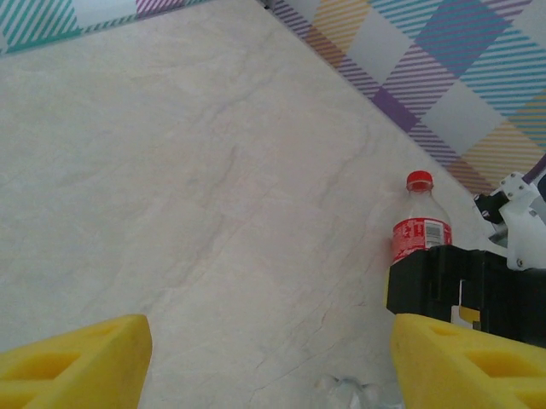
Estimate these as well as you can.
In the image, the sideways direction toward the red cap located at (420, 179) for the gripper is right.
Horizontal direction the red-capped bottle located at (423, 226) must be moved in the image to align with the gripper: left.
